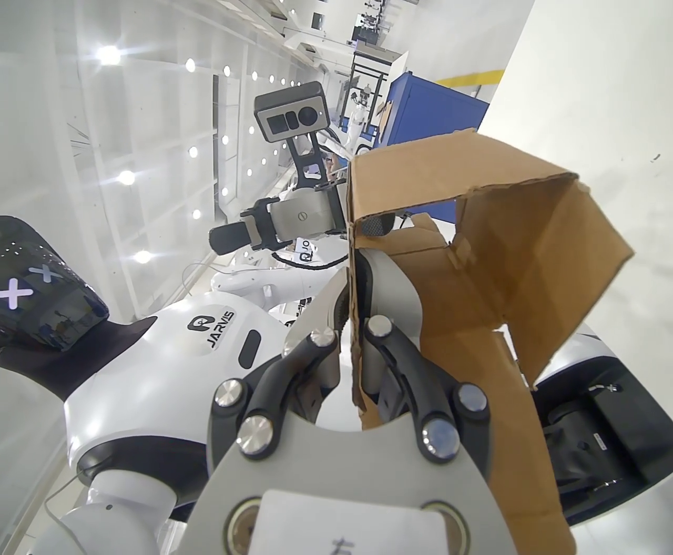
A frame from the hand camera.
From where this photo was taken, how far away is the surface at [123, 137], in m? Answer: It's about 3.260 m away.
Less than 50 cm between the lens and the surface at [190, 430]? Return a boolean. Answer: true
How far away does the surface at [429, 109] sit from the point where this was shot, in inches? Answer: About 45.4 in from the camera.
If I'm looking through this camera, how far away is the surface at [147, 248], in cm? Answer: I'd estimate 399.0 cm.
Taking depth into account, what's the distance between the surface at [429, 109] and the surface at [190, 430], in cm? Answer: I'd say 138.4 cm.
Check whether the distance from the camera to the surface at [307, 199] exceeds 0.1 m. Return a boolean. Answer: true
